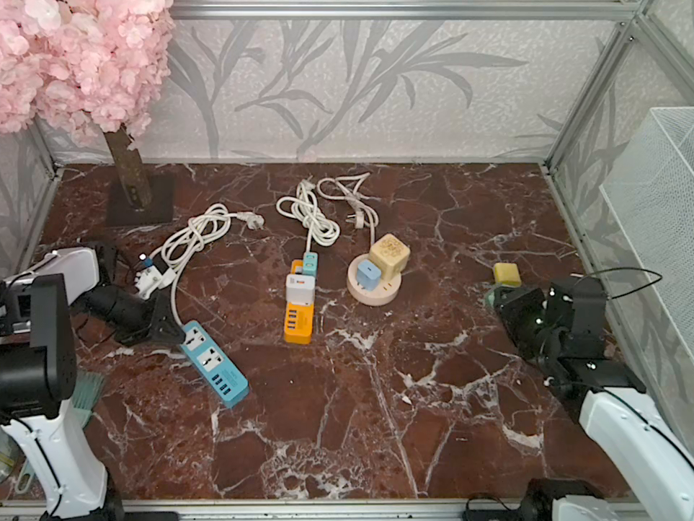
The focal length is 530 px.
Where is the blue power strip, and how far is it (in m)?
(231, 384), 0.869 m
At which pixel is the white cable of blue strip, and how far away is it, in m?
(210, 224), 1.093 m
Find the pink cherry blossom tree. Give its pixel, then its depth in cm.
(55, 23), 59.1 cm
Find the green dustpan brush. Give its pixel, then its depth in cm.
(88, 387), 88.9 cm
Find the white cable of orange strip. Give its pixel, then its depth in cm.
(323, 231), 106.9 cm
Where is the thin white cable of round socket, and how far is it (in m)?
(349, 188), 1.167 m
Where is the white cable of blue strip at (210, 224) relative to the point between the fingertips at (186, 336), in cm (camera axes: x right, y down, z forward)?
1.9, -18.6, 18.1
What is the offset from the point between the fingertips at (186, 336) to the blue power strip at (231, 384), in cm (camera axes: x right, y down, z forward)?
8.2, 6.7, -4.3
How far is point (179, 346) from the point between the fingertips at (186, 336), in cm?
2.7
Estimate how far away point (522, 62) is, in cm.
107.8
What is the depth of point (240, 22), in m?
1.007
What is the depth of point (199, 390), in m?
0.894
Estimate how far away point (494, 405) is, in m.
0.876
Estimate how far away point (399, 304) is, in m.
0.995
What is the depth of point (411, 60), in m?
1.077
